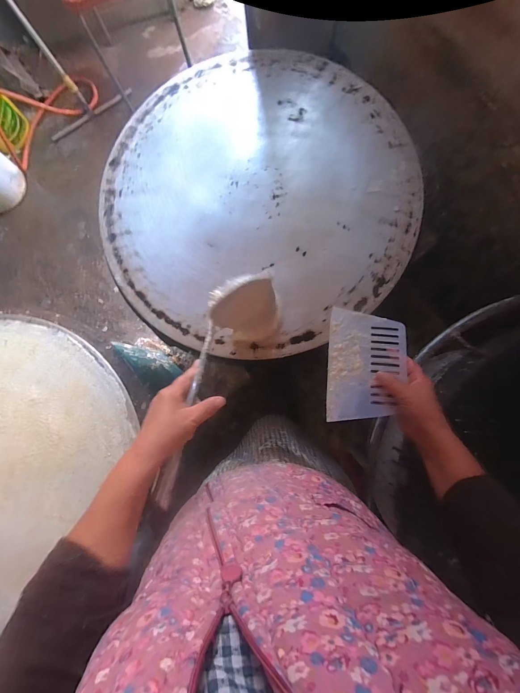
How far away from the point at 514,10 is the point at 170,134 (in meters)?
0.664

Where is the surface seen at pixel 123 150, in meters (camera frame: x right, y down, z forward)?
(-0.287, -0.413, 0.605)

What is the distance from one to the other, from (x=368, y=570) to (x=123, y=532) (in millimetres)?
229

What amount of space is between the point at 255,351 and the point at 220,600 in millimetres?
387

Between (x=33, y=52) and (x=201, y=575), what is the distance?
244.8 cm

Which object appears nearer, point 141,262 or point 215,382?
point 141,262

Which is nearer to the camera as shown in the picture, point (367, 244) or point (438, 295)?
point (367, 244)

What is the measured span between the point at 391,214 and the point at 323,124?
22.6 centimetres

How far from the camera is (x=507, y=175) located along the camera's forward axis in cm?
67.8

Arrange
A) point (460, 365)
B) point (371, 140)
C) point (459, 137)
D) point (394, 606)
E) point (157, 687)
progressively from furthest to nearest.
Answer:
1. point (459, 137)
2. point (371, 140)
3. point (460, 365)
4. point (394, 606)
5. point (157, 687)

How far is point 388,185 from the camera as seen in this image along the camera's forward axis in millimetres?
551

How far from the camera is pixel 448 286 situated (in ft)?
3.396

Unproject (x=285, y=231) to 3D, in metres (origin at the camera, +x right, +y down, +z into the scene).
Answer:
(0.048, -0.221, 0.552)

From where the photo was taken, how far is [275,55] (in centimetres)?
60.4

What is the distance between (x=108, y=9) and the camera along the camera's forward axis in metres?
1.413

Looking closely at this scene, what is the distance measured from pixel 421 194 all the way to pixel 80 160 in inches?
65.16

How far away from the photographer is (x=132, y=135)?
60.9 cm

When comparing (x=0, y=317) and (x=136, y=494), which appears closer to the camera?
(x=136, y=494)

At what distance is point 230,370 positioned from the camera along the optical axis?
1.121 m

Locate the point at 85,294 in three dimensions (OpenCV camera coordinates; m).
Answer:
(-0.840, -0.248, 1.386)

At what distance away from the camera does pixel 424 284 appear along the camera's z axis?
3.558 ft

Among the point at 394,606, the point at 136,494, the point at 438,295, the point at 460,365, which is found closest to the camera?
the point at 394,606

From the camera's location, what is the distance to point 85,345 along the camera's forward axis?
589 millimetres
